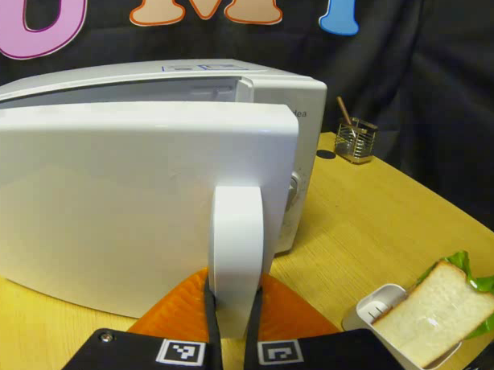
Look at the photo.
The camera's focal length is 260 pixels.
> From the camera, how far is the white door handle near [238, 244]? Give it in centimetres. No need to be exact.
About 10cm
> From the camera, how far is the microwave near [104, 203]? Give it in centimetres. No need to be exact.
About 13cm
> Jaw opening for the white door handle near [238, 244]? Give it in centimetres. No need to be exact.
About 2cm
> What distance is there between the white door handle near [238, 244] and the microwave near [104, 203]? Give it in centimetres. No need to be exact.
About 8cm
